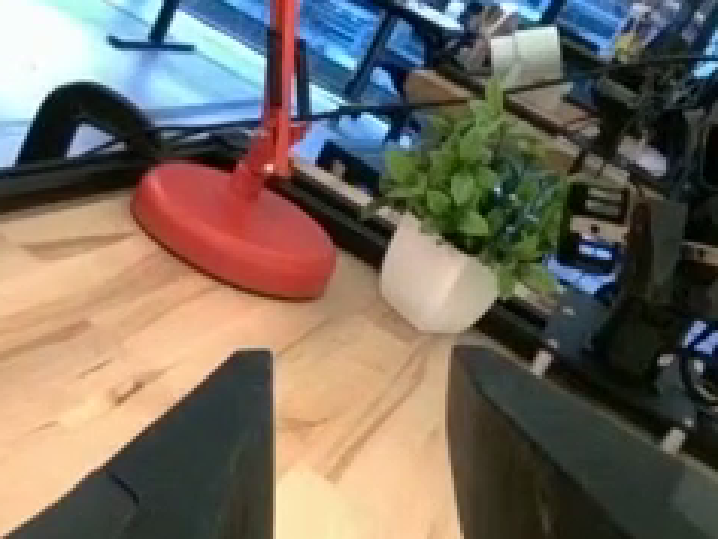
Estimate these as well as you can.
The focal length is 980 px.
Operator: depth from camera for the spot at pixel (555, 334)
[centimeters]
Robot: ~76.4 cm
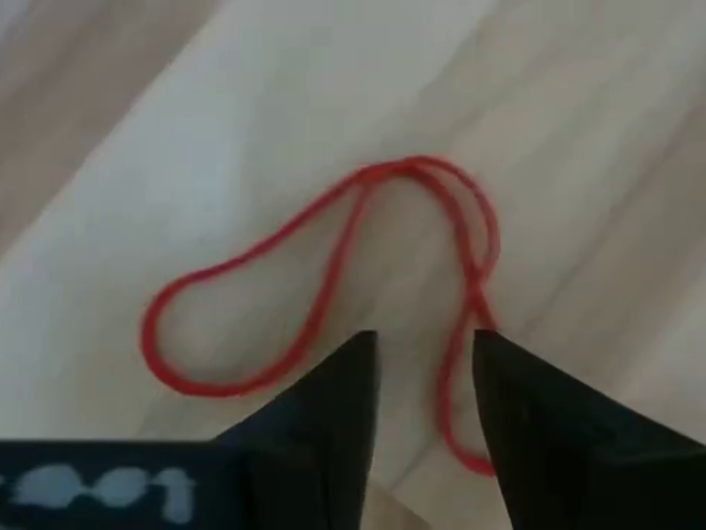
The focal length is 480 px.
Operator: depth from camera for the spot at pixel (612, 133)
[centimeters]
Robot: ~11.3 cm
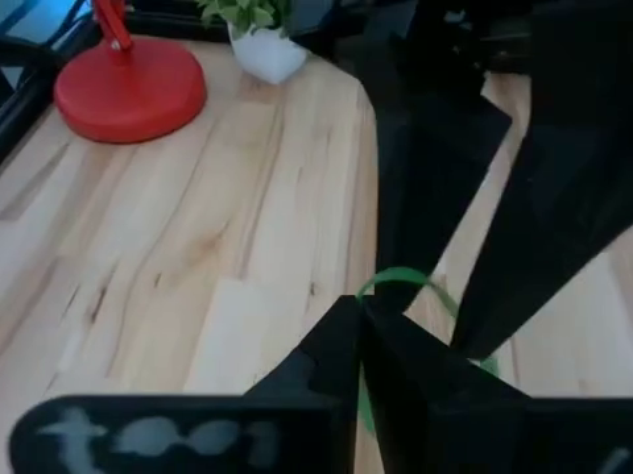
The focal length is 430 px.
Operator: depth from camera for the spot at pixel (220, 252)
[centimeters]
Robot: ~34.5 cm
